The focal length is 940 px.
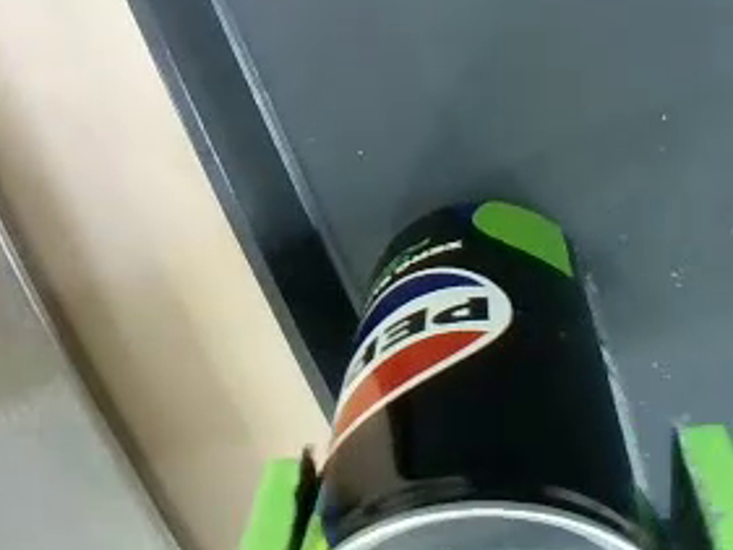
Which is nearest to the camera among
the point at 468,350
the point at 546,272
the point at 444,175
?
the point at 468,350

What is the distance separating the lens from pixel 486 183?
0.21m

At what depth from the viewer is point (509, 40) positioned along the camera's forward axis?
19.7cm

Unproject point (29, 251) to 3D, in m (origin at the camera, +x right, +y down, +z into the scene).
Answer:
(-0.089, -0.006, 0.239)

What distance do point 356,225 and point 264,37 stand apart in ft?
0.16

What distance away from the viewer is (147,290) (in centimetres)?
23.9

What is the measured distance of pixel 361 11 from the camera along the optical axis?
20.0 cm

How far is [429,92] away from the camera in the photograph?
0.672ft

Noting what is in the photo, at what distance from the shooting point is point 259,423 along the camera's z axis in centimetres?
25.0

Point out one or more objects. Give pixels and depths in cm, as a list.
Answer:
- can (463,350): 13.8 cm

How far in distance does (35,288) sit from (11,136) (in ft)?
0.14

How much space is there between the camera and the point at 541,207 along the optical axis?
0.693 ft

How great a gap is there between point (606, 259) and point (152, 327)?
0.12 metres

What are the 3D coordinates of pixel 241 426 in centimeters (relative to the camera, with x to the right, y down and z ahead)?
(-3.4, 4.1, 25.1)

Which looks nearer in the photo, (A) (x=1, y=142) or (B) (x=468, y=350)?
(B) (x=468, y=350)

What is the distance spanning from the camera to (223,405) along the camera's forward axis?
0.819 ft

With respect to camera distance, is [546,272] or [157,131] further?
[157,131]
